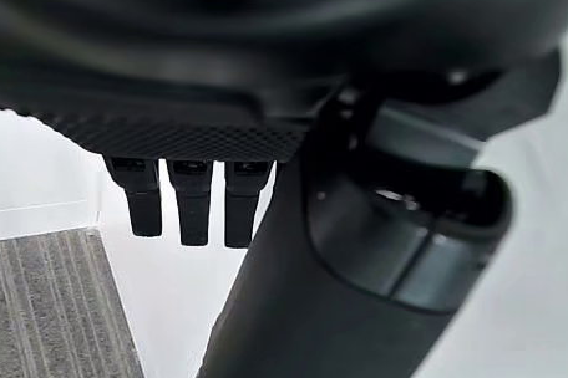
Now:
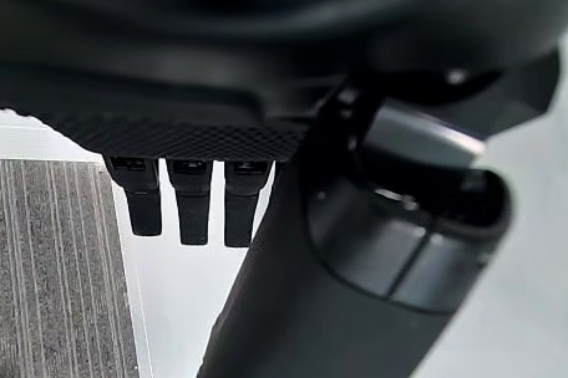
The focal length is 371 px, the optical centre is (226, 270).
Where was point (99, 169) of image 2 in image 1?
[89, 233]
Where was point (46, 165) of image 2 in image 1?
[38, 239]
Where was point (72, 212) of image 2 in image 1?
[70, 278]
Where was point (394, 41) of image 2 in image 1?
on the gripper
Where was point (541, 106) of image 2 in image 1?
on the gripper
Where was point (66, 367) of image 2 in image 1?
out of view
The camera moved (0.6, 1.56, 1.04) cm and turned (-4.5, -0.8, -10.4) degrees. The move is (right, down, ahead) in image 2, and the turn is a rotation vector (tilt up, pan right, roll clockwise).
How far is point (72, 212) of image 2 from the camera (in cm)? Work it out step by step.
In image 1: (70, 278)
Lens distortion: small
Without the rotation = (70, 278) rotated by (4.5, 0.8, 10.4) degrees = (79, 221)
Shift in y = 221 - 212 = 9 px, too small to triangulate
Estimated depth ~ 62.4 cm
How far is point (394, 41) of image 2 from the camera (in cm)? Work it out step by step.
In image 1: it moves with the camera, so can't triangulate
Estimated depth ~ 4.3 cm
